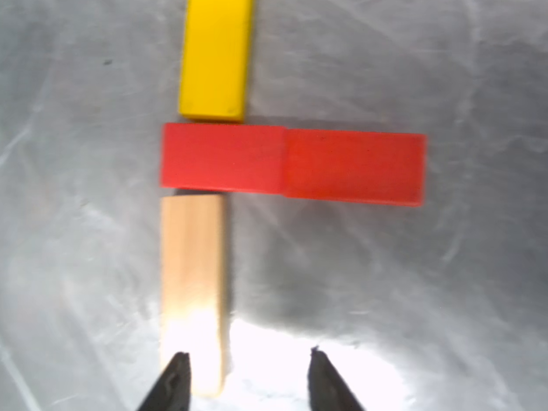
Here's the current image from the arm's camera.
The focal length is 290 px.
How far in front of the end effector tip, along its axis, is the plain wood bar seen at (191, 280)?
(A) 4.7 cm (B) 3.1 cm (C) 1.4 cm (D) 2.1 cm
(A) 4.7 cm
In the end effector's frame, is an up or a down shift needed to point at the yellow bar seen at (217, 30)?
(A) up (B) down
(A) up
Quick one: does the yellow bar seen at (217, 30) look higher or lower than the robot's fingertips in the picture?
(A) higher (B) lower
(A) higher
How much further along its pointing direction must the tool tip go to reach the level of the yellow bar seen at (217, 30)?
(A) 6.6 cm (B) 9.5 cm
(B) 9.5 cm
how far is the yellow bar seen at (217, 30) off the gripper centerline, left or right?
left by 1.0 cm
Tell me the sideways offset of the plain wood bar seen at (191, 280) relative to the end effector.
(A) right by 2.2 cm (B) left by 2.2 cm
(B) left by 2.2 cm
